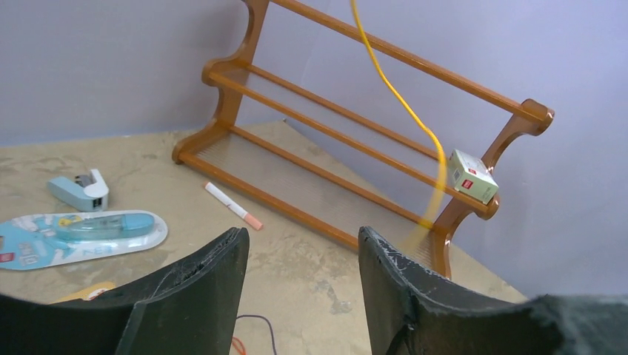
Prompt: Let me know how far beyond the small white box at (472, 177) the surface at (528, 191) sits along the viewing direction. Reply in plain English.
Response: It's 15.0 cm deeper.

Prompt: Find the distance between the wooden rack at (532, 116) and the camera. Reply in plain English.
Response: 43.5 cm from the camera.

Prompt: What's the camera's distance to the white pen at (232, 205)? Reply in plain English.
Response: Estimated at 49.2 cm.

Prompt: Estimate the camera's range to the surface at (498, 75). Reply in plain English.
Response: Estimated at 60.3 cm.

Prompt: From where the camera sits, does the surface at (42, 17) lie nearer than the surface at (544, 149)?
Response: yes

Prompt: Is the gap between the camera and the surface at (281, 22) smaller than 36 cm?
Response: no

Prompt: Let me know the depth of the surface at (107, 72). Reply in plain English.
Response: It's 47.6 cm away.

